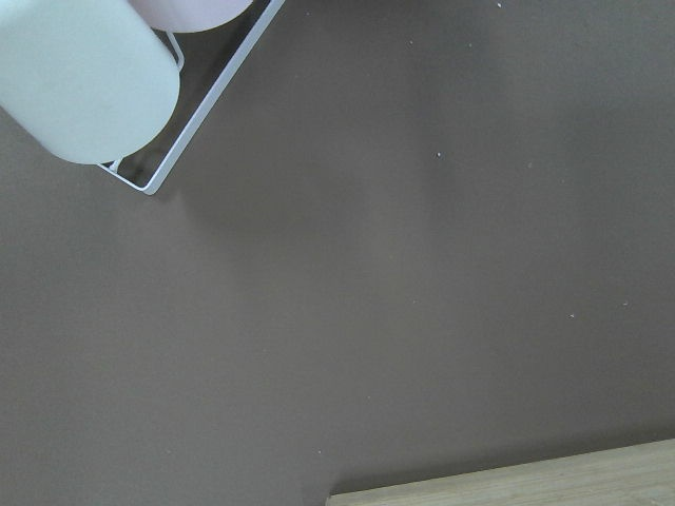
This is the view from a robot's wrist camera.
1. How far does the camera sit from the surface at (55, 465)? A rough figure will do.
306 mm
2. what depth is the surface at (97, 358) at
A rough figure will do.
311 mm
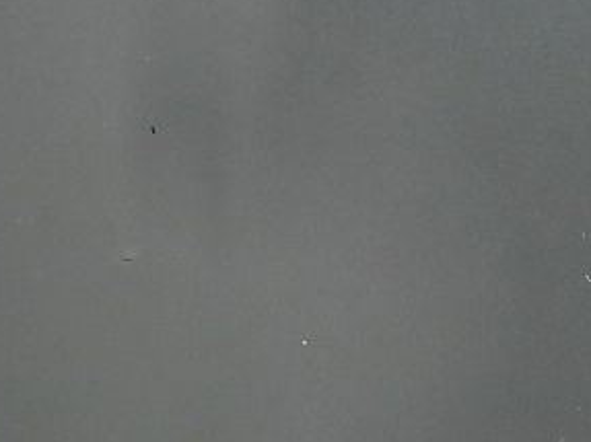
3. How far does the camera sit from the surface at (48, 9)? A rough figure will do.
336 mm
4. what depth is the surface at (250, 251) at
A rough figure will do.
315 mm
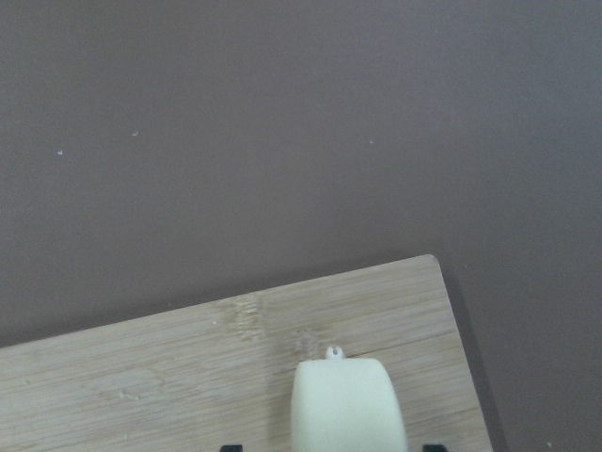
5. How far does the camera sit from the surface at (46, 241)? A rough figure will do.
202 mm
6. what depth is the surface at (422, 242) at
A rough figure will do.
209 mm
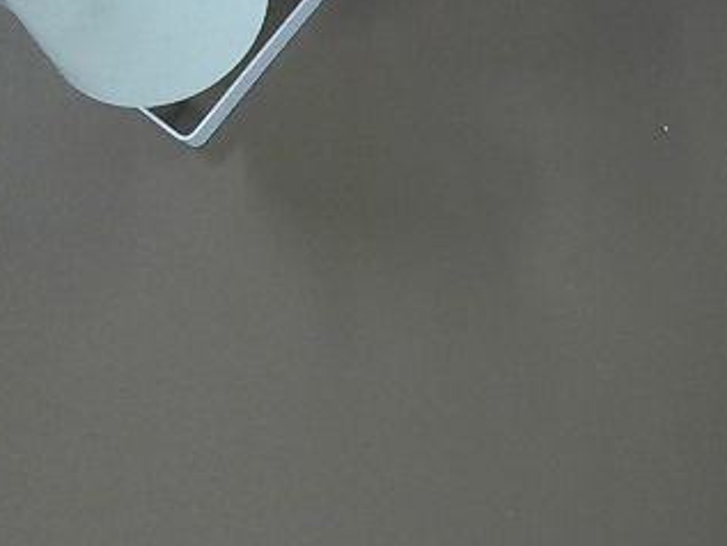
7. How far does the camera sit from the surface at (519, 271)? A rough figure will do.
417 mm
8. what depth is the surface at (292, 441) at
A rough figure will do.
425 mm
